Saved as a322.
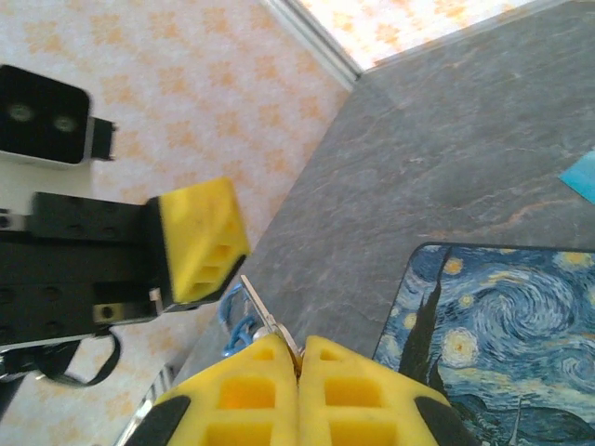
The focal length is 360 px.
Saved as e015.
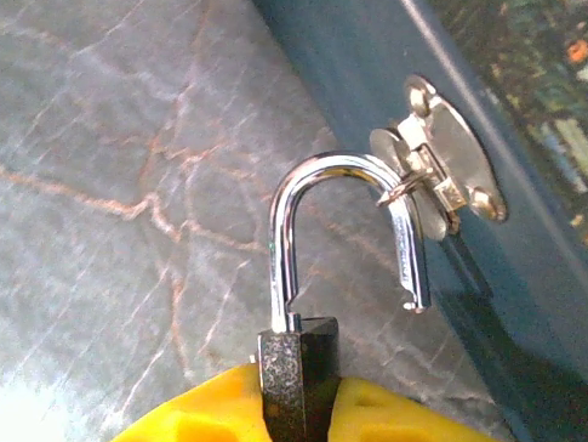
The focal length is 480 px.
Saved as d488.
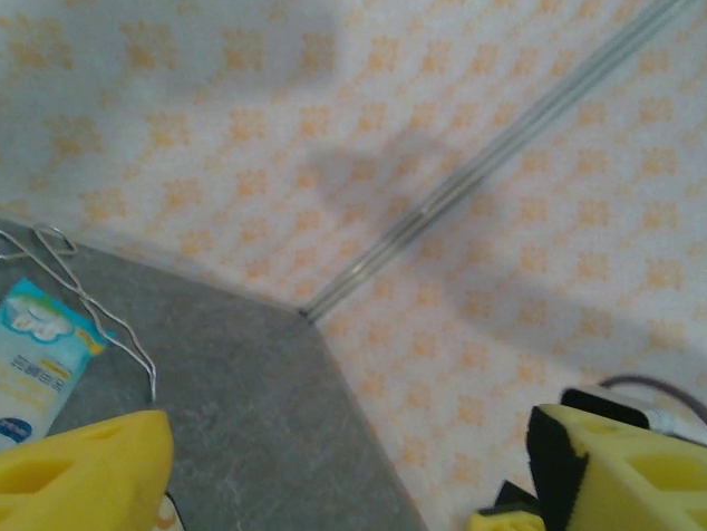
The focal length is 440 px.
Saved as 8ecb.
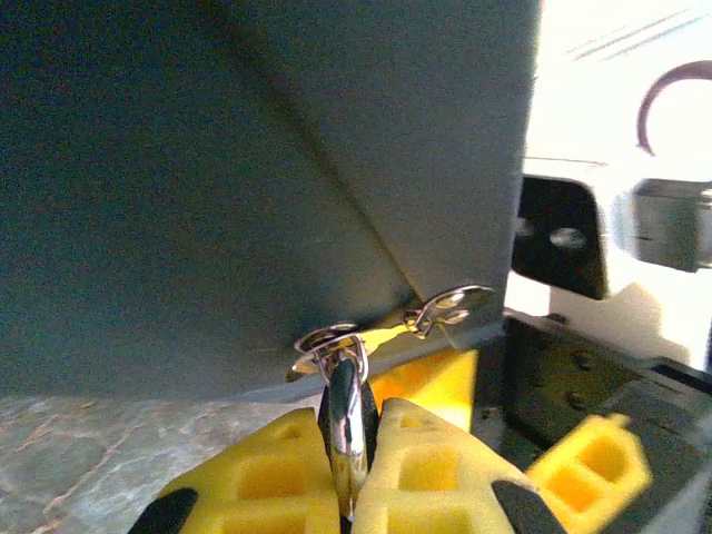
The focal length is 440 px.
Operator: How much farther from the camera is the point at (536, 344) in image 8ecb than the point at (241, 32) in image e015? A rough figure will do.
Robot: 22mm
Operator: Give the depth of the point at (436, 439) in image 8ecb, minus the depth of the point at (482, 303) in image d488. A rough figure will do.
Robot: -715mm
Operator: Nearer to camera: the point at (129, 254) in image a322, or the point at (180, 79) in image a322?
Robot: the point at (129, 254) in image a322
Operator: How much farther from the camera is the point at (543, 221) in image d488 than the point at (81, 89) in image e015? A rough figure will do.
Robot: 649mm
